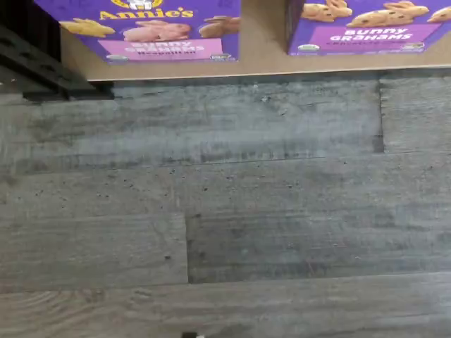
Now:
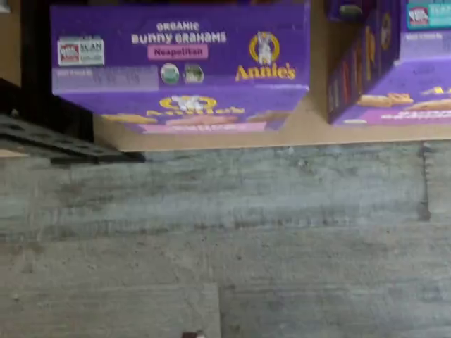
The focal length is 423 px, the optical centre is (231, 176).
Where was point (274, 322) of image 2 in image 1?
[238, 248]
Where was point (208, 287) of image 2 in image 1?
[176, 216]
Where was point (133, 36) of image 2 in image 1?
out of view
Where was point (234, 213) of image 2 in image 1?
[201, 147]
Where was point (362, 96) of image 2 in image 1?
[304, 5]
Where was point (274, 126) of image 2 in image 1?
[232, 50]
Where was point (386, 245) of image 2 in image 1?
[343, 175]
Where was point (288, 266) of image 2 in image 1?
[251, 196]
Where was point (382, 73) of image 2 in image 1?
out of view
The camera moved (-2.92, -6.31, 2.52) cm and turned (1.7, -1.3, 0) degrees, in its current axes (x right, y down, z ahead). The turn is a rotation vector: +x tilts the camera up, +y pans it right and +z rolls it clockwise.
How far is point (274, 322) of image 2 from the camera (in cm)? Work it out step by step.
Same point in image 1: (238, 248)
Lens distortion: small
With the camera's turn undone = (238, 248) rotated by (-1.7, 1.3, 0) degrees = (248, 261)
Shift in y = 261 − 322 = -61 px
Pixels from centre = 261 − 176 = 85 px
Depth = (focal length × move down − pixels from centre × move ahead) / shift = (423 × (-6.31) − 85 × 2.52) / (-61) = (-2669.13 − 214.2) / (-61) = -2883.33 / (-61) = 47.3 cm
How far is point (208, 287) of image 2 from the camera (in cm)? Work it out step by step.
Same point in image 1: (176, 216)
Lens distortion: small
With the camera's turn undone = (176, 216) rotated by (-1.7, 1.3, 0) degrees = (186, 229)
Shift in y = 229 − 287 = -58 px
Pixels from centre = 229 − 176 = 53 px
Depth = (focal length × move down − pixels from centre × move ahead) / shift = (423 × (-6.31) − 53 × 2.52) / (-58) = (-2669.13 − 133.56) / (-58) = -2802.69 / (-58) = 48.3 cm
